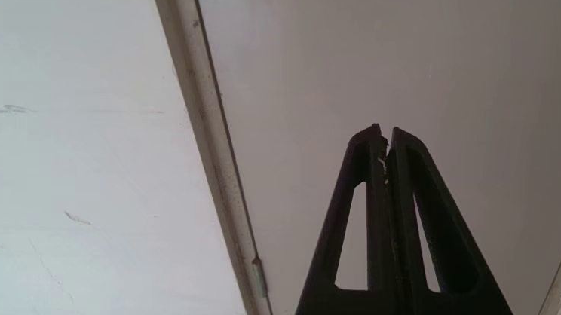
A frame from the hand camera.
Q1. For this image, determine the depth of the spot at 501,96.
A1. Roughly 56.5 cm.

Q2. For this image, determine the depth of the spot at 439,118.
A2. Roughly 60.0 cm.

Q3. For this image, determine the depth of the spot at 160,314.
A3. Roughly 96.1 cm.

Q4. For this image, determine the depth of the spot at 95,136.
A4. Roughly 67.6 cm.

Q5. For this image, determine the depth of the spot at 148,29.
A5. Roughly 55.6 cm.

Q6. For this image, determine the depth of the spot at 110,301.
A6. Roughly 95.6 cm.

